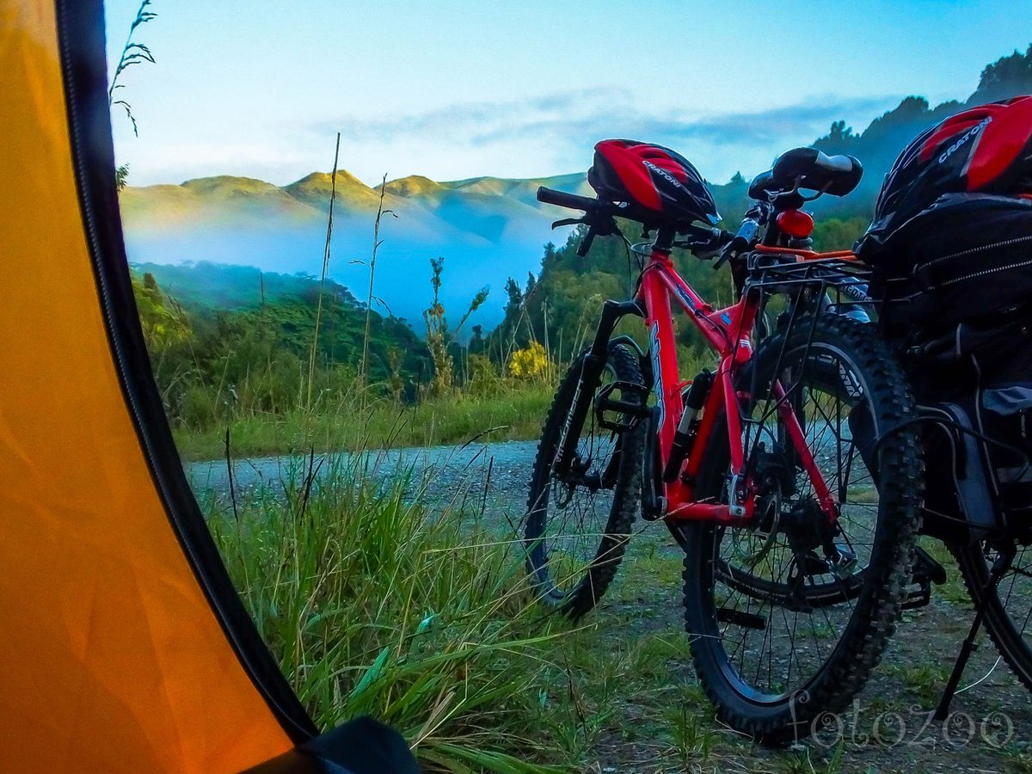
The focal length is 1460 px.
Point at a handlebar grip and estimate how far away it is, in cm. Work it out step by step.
Pixel: (567, 199)
Edges: (537, 193), (598, 206)
Apparent size = √((598 - 537)² + (206 - 193)²) = 62 px
Actual size ≈ 12.3 cm
Distance = focal length · actual size / apparent size = 1460 · 12.3 / 62 = 289.6 cm
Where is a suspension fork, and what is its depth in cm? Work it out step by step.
Pixel: (589, 381)
Edges: (556, 474), (618, 303)
Apparent size = √((618 - 556)² + (474 - 303)²) = 182 px
Actual size ≈ 37.6 cm
Distance = focal length · actual size / apparent size = 1460 · 37.6 / 182 = 301.6 cm
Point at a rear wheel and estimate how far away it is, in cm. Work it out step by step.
Pixel: (789, 552)
Edges: (762, 738), (848, 323)
Apparent size = √((848 - 762)² + (738 - 323)²) = 424 px
Actual size ≈ 67.2 cm
Distance = focal length · actual size / apparent size = 1460 · 67.2 / 424 = 231.4 cm
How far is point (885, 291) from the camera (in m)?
2.204
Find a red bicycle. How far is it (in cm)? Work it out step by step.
Pixel: (734, 442)
Edges: (681, 156), (793, 734)
Apparent size = √((793 - 681)² + (734 - 156)²) = 589 px
Actual size ≈ 99.2 cm
Distance = focal length · actual size / apparent size = 1460 · 99.2 / 589 = 245.9 cm
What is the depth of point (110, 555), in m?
1.648
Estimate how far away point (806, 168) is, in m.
2.438
